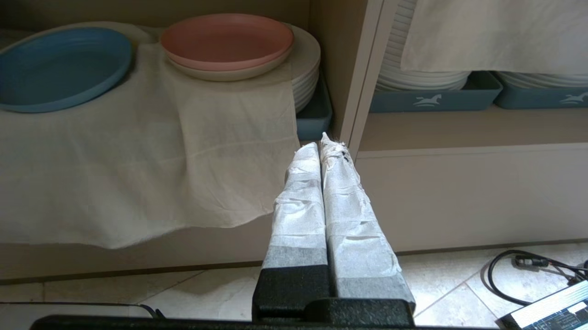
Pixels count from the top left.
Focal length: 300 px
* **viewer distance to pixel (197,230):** 559 millimetres
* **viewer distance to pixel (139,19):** 570 millimetres
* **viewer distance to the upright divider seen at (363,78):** 318 millimetres
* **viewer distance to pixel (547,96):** 481 millimetres
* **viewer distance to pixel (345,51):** 338 millimetres
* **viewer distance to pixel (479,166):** 458 millimetres
